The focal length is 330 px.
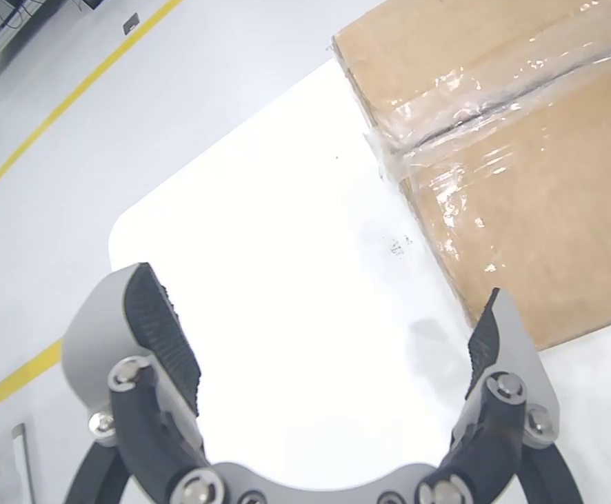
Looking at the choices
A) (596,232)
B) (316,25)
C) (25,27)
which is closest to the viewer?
(596,232)

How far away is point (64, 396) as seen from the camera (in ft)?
4.55

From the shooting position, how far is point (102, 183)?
166.2cm

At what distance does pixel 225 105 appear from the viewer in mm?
1447

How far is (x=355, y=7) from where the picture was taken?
129.3 cm

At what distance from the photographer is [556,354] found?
265mm

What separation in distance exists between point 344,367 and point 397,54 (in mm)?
283

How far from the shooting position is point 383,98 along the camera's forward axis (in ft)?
0.68

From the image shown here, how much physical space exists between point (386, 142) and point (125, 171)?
170.3 centimetres

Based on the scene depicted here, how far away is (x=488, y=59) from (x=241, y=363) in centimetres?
37.3

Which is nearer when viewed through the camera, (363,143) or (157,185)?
(363,143)

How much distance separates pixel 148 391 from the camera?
0.246 feet

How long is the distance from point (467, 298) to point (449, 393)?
181 millimetres

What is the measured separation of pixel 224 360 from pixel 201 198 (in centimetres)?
23.7

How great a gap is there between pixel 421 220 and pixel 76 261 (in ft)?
5.97

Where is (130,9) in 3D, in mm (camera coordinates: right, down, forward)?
(-1032, -1430, 1999)

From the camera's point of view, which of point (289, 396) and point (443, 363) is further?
point (289, 396)

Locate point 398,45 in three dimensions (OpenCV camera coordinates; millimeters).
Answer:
(61, -135, 217)

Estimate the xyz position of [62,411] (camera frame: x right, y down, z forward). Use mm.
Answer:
(-1041, 677, 1367)

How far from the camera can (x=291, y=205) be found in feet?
1.40

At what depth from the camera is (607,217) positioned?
0.473ft

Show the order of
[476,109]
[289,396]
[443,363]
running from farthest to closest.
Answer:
[289,396], [443,363], [476,109]

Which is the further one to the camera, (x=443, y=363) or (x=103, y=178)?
(x=103, y=178)
